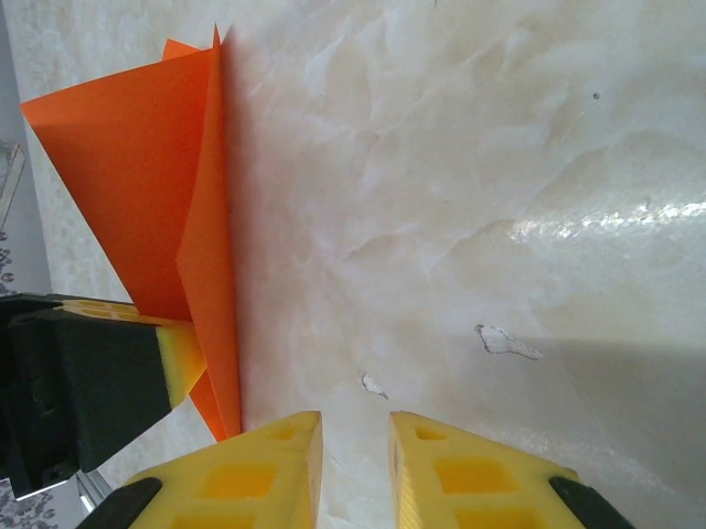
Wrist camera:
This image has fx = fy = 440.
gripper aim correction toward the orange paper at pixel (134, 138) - 91 millimetres to the left, 44 millimetres up
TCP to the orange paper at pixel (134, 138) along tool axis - 115 millimetres
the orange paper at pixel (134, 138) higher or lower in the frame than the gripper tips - higher
